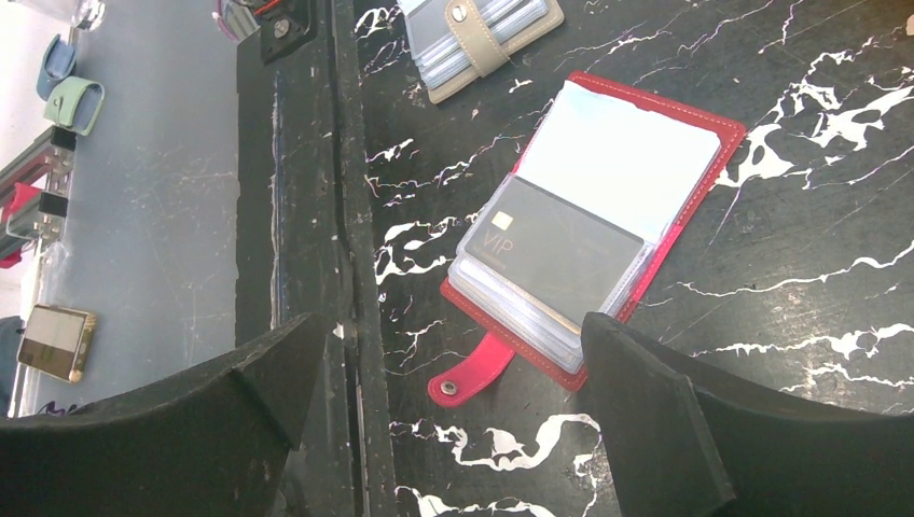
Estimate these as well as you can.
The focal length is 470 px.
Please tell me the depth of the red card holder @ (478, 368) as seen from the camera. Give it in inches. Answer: 11 in
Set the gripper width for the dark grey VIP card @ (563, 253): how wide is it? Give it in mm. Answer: 53 mm
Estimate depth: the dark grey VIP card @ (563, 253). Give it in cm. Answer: 25 cm
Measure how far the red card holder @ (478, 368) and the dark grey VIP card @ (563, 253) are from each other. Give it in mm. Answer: 82 mm
